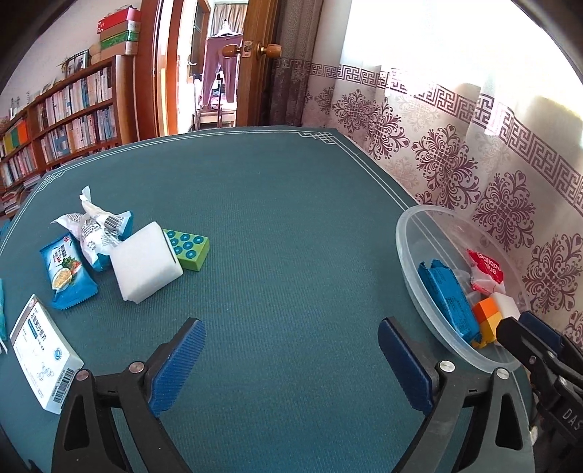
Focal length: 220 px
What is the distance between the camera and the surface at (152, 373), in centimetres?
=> 6.2 cm
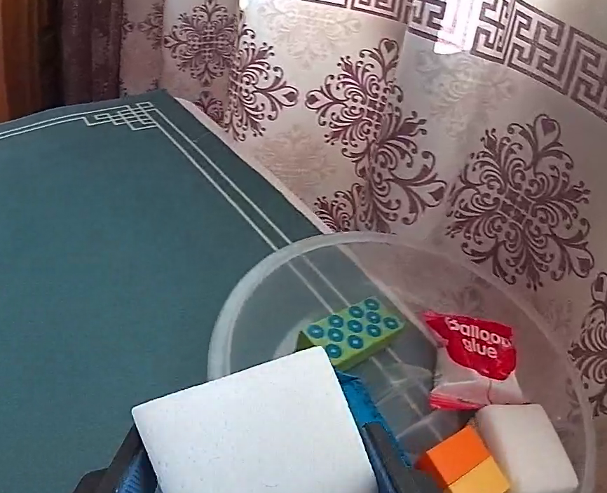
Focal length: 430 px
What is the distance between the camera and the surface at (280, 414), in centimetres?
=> 9.5 cm
